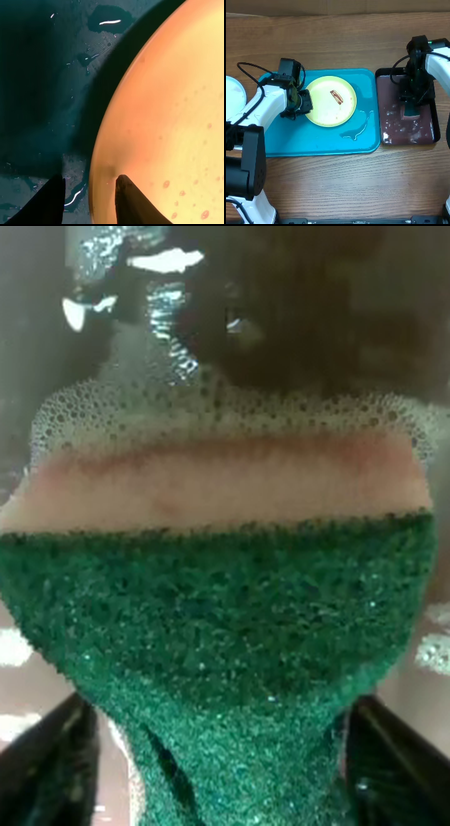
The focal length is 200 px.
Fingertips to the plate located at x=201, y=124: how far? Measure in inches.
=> approx. 2.6 in
